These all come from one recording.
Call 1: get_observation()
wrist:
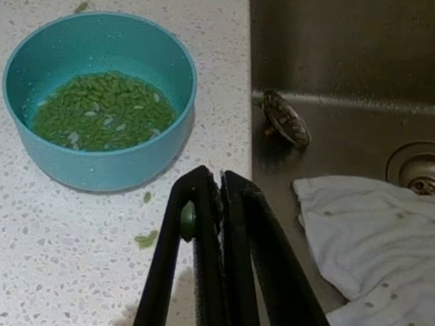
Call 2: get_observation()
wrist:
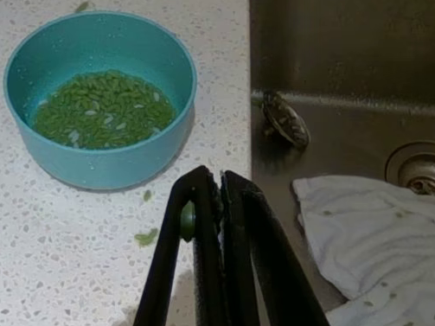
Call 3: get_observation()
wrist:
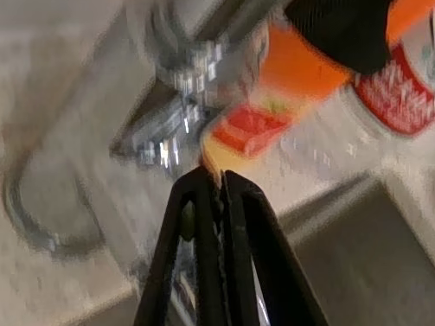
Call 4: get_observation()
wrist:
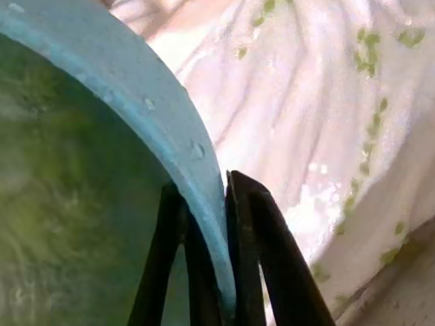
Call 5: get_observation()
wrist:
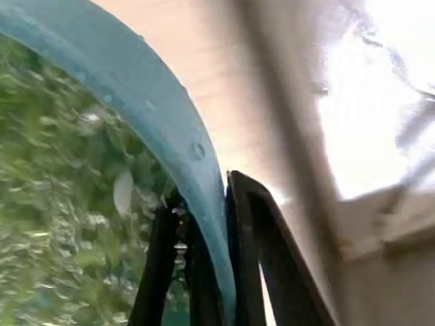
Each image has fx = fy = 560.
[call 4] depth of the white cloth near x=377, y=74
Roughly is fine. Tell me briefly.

The depth is 33 cm.

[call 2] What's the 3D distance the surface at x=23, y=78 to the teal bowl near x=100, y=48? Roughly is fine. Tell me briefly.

Straight line: 5 cm.

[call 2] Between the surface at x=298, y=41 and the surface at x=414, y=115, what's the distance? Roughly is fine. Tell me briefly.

It's about 16 cm.

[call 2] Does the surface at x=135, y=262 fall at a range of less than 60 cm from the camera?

yes

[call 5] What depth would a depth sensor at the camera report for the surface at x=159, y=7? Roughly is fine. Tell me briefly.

It's 24 cm away.

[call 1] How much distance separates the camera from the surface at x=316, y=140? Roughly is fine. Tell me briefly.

Depth: 60 cm.

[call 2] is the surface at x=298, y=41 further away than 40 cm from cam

yes

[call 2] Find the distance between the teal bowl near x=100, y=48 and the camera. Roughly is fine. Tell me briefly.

It's roughly 35 cm from the lens.

